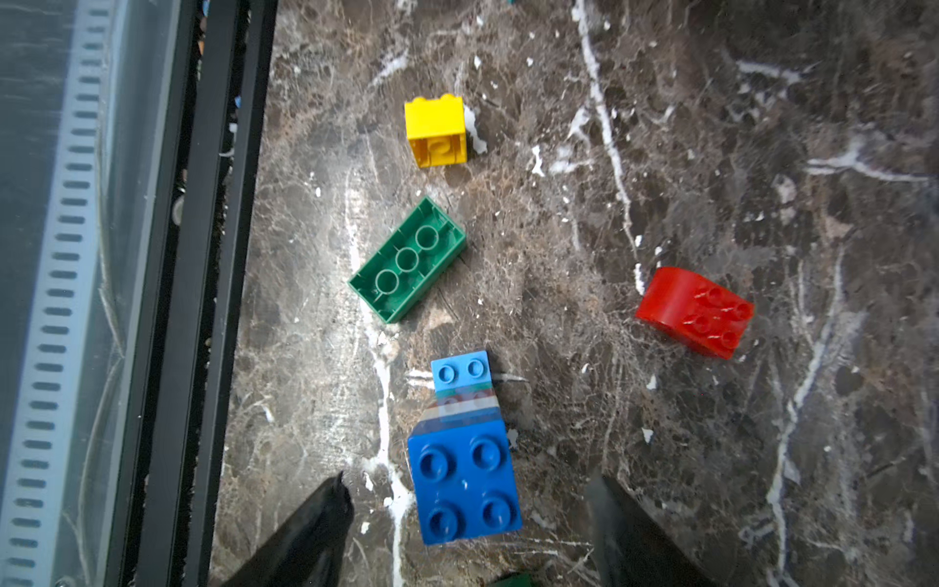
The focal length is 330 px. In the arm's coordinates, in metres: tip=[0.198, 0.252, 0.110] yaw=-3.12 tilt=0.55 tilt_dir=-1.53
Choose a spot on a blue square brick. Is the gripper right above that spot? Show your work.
Blue square brick: pixel (465, 487)
Going straight down, the gripper lands at: (467, 479)
Gap right in the picture: about -0.001 m
Gap up in the picture: about -0.002 m
Picture right, in the arm's axes = (cos(yaw), sin(yaw)) = (cos(-3.12), sin(-3.12)) = (-1.000, -0.022)
Picture up, in the arm's axes = (-sin(yaw), cos(yaw)) = (0.022, -1.000)
Move = gap right * picture right + gap up * picture up = -0.001 * (-1.000, -0.022) + (-0.002) * (0.022, -1.000) = (0.001, 0.002) m
Goal = tip + move = (0.198, 0.252) + (0.001, 0.002) = (0.199, 0.254) m
Distance to move = sqrt(0.001^2 + 0.002^2) = 0.002 m
Lined up (within 0.02 m)? 0.002 < 0.02, so yes
